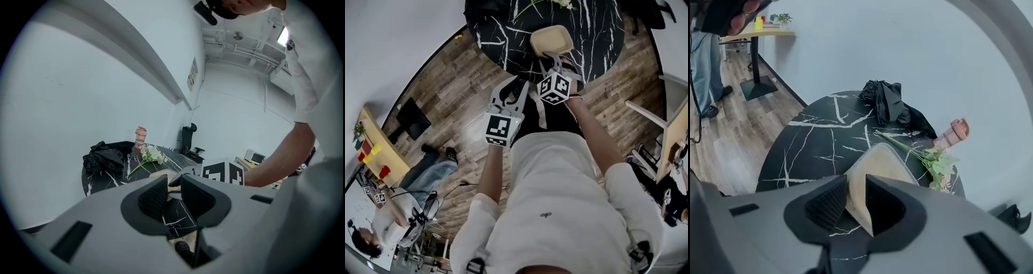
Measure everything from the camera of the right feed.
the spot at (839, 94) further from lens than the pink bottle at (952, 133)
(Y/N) N
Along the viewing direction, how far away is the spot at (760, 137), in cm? approx. 68.2 cm
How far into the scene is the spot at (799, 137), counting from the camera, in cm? approx. 17.3 cm
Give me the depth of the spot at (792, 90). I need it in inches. approx. 39.9 in
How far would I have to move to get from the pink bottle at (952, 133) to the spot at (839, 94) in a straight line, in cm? approx. 48.4 cm
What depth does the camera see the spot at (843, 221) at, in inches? approx. 5.8 in
